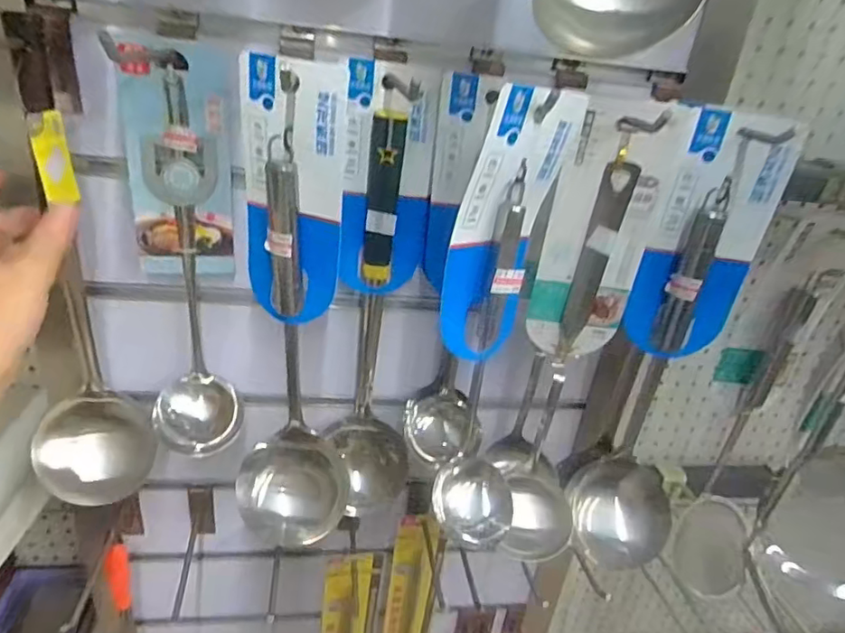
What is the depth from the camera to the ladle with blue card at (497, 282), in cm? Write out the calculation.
Opposite edges: (538, 86), (453, 540)
Actual size across the line of sight: about 32.0 cm
Apparent size = sqrt((538 - 453)^2 + (540 - 86)^2) = 462 px
Focal length: about 560 px
Depth = focal length * actual size / apparent size = 560 * 32.0 / 462 = 38.8 cm
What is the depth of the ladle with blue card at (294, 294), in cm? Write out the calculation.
Opposite edges: (294, 58), (291, 550)
Actual size across the line of sight: about 36.6 cm
Apparent size = sqrt((294 - 291)^2 + (550 - 58)^2) = 492 px
Depth = focal length * actual size / apparent size = 560 * 36.6 / 492 = 41.7 cm
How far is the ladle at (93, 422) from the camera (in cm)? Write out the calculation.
Opposite edges: (63, 13), (96, 508)
Actual size across the line of sight: about 37.0 cm
Apparent size = sqrt((96 - 63)^2 + (508 - 13)^2) = 496 px
Depth = focal length * actual size / apparent size = 560 * 37.0 / 496 = 41.8 cm
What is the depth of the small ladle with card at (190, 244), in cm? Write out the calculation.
Opposite edges: (157, 37), (214, 454)
Actual size across the line of sight: about 32.6 cm
Apparent size = sqrt((214 - 157)^2 + (454 - 37)^2) = 421 px
Depth = focal length * actual size / apparent size = 560 * 32.6 / 421 = 43.4 cm
